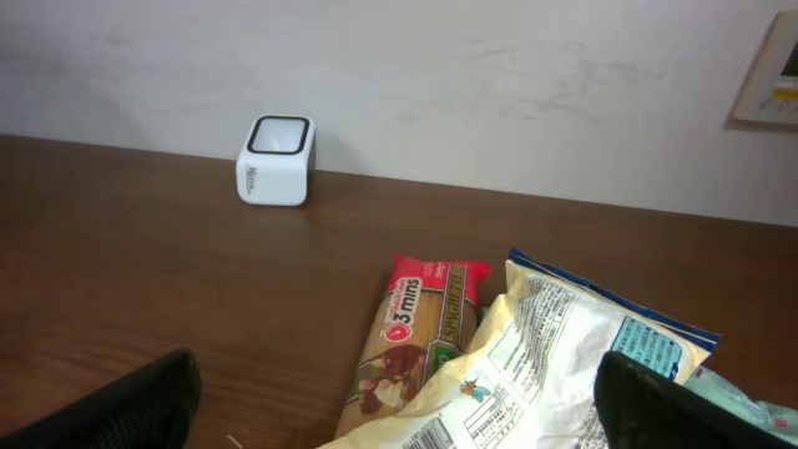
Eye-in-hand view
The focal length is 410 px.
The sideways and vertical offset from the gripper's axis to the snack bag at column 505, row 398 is 59 millimeters right and 106 millimeters down.
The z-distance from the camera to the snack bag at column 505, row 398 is 218 millimeters.
